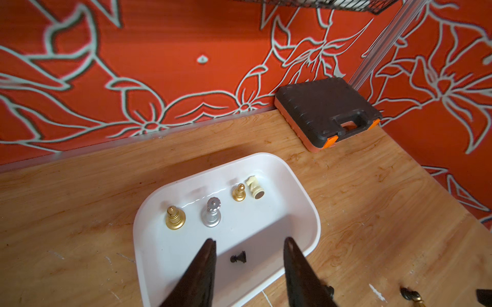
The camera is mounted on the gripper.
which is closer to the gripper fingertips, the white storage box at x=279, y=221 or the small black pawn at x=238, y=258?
the small black pawn
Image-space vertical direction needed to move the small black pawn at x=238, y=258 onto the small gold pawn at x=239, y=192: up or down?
up
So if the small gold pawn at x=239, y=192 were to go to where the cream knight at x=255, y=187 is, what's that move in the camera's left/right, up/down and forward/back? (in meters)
right: 0.029m / up: 0.006m / forward: 0.016m
